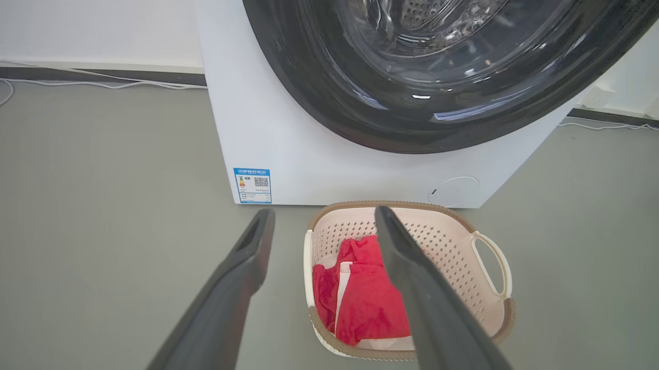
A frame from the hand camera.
- the basket located at (448, 241) observed depth: 0.461 m
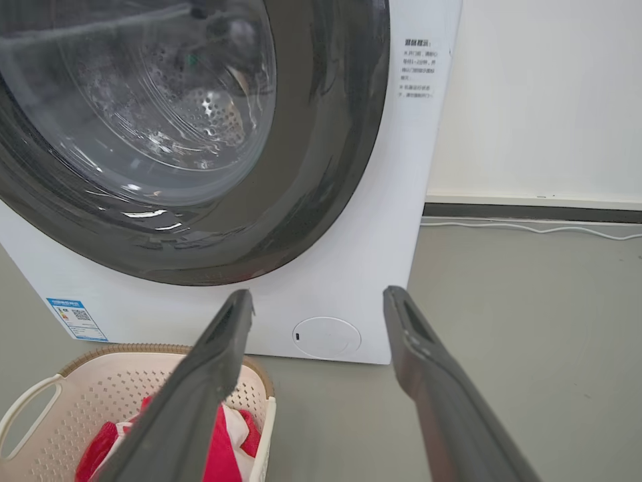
- the basket located at (105, 385) observed depth: 0.440 m
